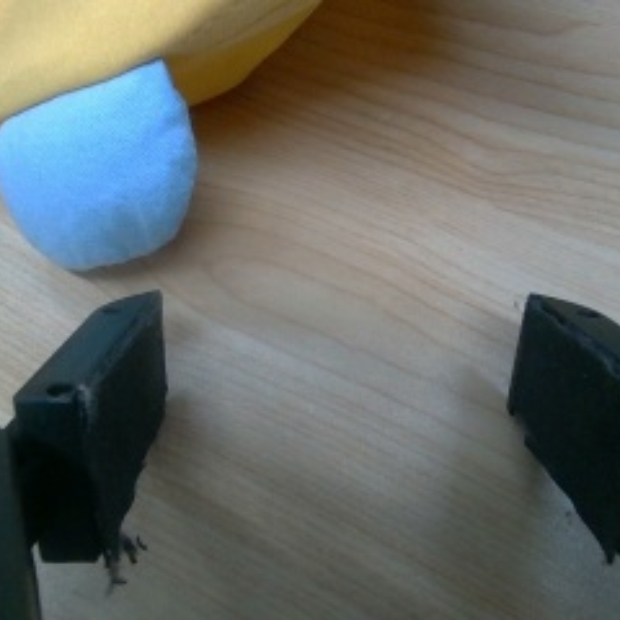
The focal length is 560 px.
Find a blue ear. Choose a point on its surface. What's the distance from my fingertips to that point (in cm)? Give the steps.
Where the fingertips would meet: at (327, 342), depth: about 11.2 cm
Blue ear: at (96, 151), depth: about 9.9 cm
Forward = object depth - fingertip depth = 9.9 - 11.2 = -1.3 cm
Right of the fingertips: about -4.2 cm
Down from the fingertips: about -3.4 cm
Total distance = sqrt(forward^2 + right^2 + down^2) = sqrt((-1.3)^2 + (-4.2)^2 + (-3.4)^2) = 5.6 cm
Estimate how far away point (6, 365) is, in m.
0.11
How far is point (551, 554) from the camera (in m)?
0.09
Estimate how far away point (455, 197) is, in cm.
13.5
